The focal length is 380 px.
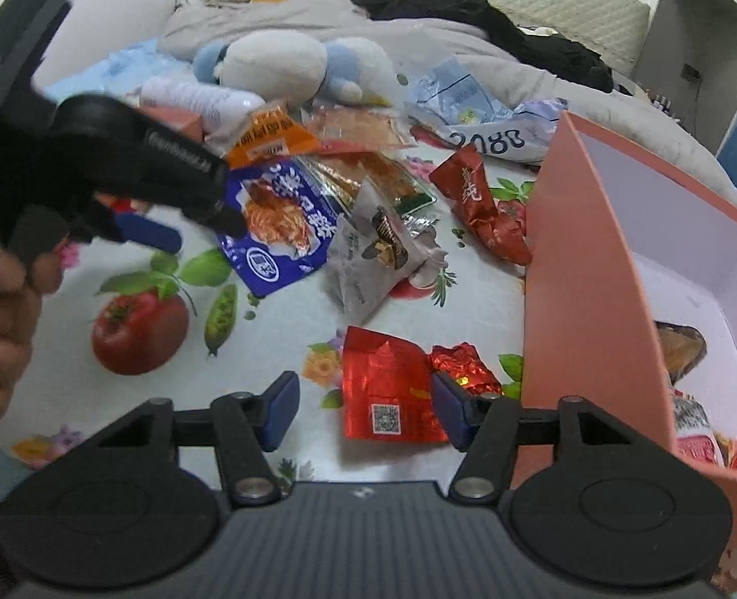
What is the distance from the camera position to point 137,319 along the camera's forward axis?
20.9cm

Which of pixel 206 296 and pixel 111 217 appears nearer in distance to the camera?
pixel 111 217

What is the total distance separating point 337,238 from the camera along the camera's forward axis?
24.6 cm

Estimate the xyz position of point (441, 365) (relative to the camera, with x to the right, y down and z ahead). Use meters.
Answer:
(0.040, 0.036, 0.201)

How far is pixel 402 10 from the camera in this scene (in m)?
0.710

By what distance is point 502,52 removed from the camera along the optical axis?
2.045 ft

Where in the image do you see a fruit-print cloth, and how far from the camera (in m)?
(279, 331), 0.224 m

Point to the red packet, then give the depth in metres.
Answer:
[390,392], 0.177 metres

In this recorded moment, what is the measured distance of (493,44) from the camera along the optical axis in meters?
0.675

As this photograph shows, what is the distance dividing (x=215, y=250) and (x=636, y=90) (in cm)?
172.3

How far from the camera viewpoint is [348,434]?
0.158 meters

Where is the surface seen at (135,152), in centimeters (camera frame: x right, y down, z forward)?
(-8.8, -5.5, 11.4)

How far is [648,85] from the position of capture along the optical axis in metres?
1.302

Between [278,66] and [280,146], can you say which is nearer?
[280,146]

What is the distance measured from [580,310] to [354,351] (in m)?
0.115

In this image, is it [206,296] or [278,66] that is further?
[278,66]

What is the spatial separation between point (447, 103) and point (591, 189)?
13.47 inches

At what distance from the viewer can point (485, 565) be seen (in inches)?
1.55

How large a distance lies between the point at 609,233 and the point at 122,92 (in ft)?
2.298

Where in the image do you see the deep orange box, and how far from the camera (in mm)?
[587,280], 165 mm
